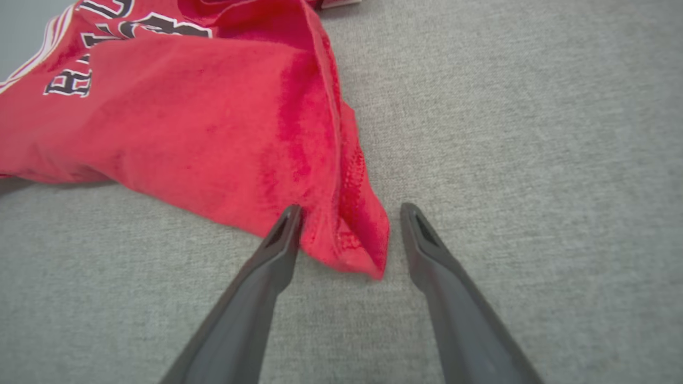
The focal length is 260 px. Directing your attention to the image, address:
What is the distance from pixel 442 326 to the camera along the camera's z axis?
0.068 m

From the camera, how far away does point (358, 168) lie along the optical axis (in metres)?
0.106

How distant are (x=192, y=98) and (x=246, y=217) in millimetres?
64

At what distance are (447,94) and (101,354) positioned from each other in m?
0.188

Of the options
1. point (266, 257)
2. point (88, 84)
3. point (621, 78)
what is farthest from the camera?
point (88, 84)

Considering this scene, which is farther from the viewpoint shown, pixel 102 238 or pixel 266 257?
pixel 102 238

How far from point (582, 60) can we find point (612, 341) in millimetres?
112

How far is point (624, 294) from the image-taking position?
7.5 cm

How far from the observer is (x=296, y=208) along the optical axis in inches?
4.01

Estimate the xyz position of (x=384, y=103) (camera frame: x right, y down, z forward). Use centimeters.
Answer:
(2.0, -4.0, 12.1)

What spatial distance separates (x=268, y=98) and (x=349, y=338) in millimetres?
102

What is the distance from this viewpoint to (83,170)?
0.134 meters

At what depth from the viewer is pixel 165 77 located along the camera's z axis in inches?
4.88

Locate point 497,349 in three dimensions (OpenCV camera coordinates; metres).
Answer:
(0.034, 0.035, 0.056)

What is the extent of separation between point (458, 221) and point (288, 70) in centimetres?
9.7

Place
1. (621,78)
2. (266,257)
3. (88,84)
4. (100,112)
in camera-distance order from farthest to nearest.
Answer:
(88,84), (100,112), (621,78), (266,257)

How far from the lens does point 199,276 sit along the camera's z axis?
0.109m

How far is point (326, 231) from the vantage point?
9.4 cm

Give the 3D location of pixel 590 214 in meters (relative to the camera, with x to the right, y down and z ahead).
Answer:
(0.083, 0.008, 0.085)

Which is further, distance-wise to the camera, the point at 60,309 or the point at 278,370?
the point at 60,309

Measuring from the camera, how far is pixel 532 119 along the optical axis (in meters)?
0.103

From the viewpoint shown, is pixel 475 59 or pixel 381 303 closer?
pixel 381 303
